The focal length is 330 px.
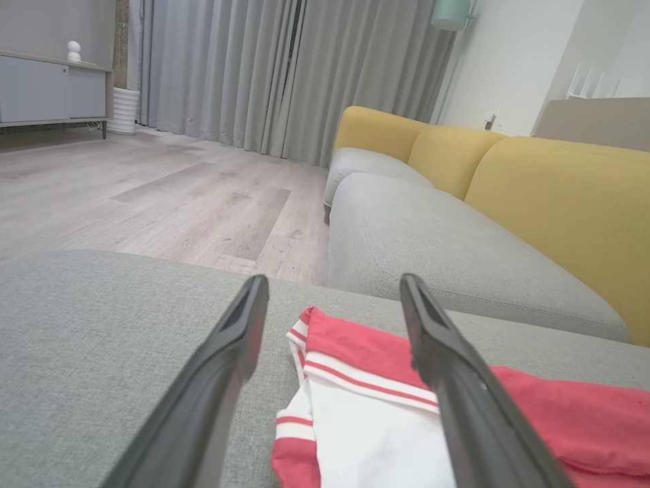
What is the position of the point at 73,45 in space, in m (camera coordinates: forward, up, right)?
(2.260, 1.359, -1.722)

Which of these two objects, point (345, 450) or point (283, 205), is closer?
point (345, 450)

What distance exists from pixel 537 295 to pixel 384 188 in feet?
2.248

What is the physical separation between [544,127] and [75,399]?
2.006m

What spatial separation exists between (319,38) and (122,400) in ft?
12.081

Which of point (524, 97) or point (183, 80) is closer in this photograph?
point (524, 97)

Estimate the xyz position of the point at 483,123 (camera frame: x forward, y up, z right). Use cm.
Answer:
(226.4, 82.6, 108.2)

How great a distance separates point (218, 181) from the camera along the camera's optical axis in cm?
215.0

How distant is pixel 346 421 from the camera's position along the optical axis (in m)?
0.185

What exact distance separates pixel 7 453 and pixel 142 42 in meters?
4.034

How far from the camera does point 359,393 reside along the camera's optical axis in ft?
0.666

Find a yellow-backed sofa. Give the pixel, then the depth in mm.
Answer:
(609, 217), 784 mm

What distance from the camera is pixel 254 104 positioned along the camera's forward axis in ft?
11.243

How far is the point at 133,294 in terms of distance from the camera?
30.4 centimetres

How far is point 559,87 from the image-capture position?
161.4cm

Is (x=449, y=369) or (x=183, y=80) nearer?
(x=449, y=369)

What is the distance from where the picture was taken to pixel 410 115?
3.468 m

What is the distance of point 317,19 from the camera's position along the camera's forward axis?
10.439 feet
